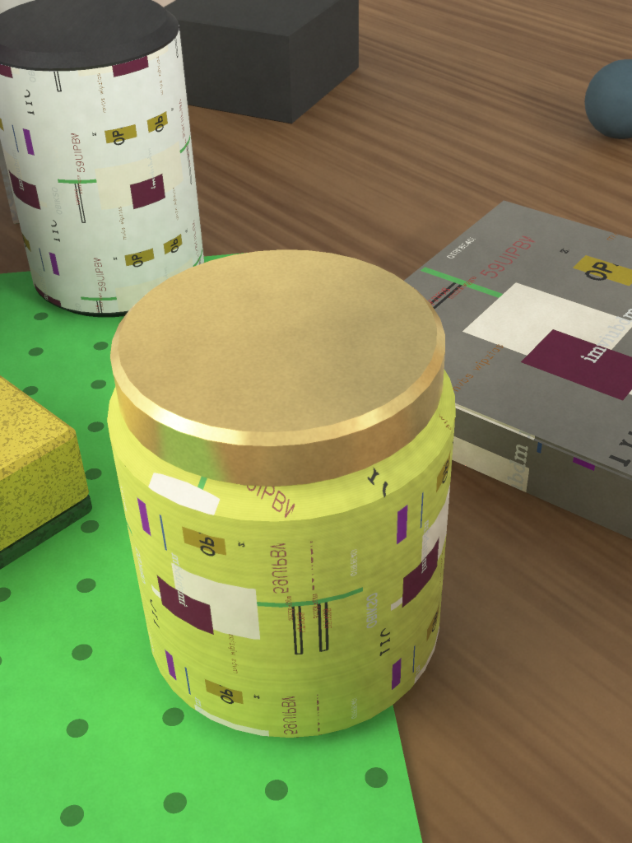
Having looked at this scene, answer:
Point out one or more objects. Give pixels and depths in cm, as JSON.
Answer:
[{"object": "box", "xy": [266, 53], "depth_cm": 56.4}, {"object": "can", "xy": [99, 149], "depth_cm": 38.5}]

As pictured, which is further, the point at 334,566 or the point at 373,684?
the point at 373,684

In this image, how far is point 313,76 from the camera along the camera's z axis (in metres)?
0.59

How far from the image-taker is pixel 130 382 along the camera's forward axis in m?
0.23

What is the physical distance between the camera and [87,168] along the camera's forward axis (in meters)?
0.39

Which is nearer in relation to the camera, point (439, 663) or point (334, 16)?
point (439, 663)

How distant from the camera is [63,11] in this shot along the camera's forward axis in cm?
40.0

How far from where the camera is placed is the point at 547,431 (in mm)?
335

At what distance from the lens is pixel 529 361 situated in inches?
14.33

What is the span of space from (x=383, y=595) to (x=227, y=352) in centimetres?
6.8

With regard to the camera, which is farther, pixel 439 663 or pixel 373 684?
pixel 439 663

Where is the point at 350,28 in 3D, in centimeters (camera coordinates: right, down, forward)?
(2.0, -23.1, 61.8)

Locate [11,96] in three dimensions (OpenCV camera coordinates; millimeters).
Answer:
(-109, -117, 378)

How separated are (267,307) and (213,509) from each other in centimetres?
5.3

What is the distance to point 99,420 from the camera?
0.38 metres

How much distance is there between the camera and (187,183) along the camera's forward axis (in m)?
0.42

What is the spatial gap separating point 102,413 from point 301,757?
16.3 centimetres

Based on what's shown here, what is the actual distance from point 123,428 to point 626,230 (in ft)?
1.04
